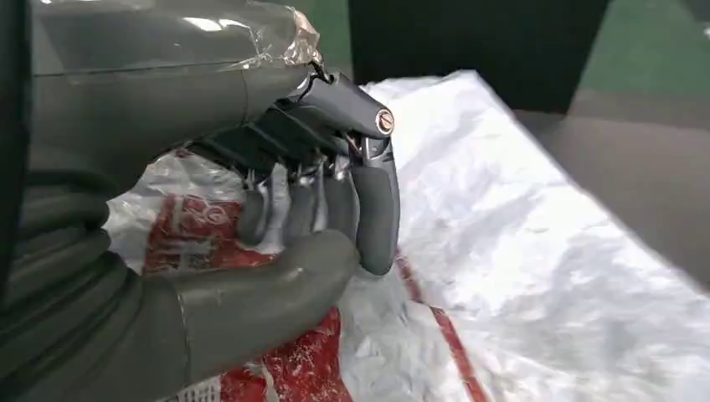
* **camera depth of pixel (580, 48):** 20.7 centimeters
